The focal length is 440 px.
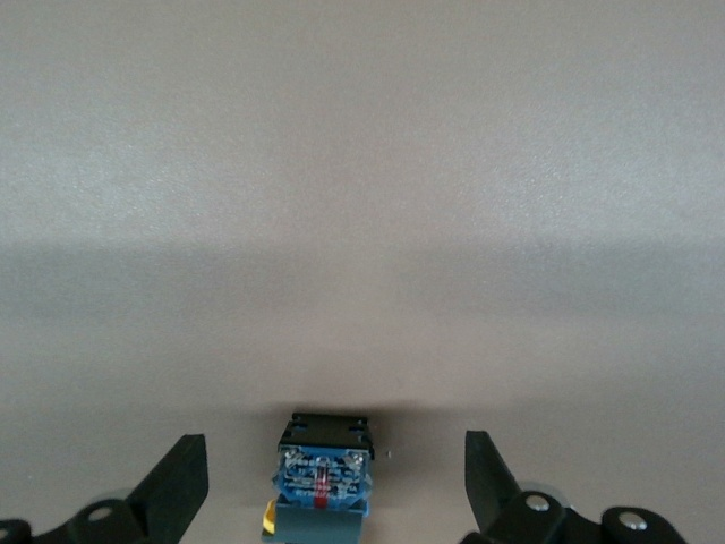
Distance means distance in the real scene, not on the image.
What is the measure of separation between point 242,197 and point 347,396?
9.0cm

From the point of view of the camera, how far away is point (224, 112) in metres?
0.167

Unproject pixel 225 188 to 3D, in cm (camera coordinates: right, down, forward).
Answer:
(-5.4, -3.4, 17.0)

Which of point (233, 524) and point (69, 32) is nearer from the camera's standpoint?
point (69, 32)

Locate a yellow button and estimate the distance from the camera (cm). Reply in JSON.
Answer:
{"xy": [269, 518], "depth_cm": 16.7}

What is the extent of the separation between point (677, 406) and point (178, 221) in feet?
0.718

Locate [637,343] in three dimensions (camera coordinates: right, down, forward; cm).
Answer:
(11.2, 2.8, 18.0)

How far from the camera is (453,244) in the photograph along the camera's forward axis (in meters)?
0.174

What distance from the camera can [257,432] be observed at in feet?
0.592

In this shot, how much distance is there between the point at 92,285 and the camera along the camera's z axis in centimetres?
17.2

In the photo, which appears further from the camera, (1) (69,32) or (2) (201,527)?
(2) (201,527)

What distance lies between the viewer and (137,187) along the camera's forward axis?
6.65 inches

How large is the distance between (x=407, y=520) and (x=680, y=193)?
17.6cm

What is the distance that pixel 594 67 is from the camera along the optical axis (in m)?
0.168

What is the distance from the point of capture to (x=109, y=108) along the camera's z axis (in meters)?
0.166

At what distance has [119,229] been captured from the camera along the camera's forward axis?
0.170 metres

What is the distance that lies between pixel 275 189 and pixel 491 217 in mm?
85
